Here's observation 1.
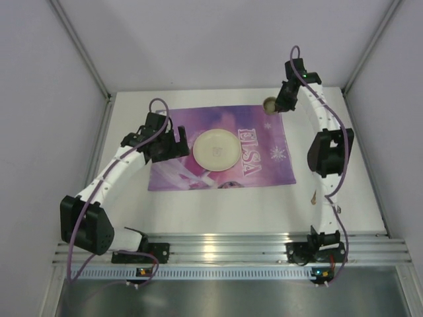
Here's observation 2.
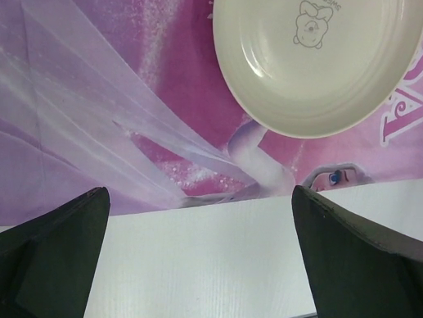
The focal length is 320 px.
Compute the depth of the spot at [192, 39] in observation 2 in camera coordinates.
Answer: 25.3cm
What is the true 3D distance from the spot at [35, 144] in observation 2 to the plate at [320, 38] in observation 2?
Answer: 25.6cm
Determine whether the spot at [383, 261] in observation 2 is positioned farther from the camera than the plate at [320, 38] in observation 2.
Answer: no
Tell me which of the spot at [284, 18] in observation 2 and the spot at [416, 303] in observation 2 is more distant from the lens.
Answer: the spot at [284, 18] in observation 2
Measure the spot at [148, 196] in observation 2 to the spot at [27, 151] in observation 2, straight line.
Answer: 10.4cm
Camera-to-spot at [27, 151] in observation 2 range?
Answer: 24.1cm
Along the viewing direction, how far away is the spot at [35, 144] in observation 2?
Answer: 24.1cm
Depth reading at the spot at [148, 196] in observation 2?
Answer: 28.4cm
